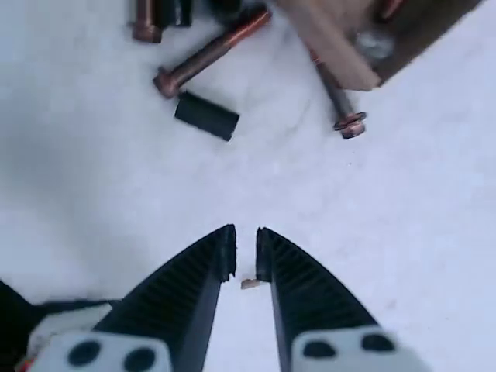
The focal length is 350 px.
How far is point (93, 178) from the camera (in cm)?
22.0
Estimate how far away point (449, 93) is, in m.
0.205
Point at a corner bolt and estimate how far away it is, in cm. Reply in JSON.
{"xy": [337, 94], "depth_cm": 20.2}
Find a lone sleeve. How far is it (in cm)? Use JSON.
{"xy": [206, 116], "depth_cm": 19.7}
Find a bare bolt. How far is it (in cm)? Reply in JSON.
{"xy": [209, 50], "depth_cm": 18.5}
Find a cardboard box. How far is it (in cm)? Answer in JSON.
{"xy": [332, 50], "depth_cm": 16.3}
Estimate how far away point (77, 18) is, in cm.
18.8
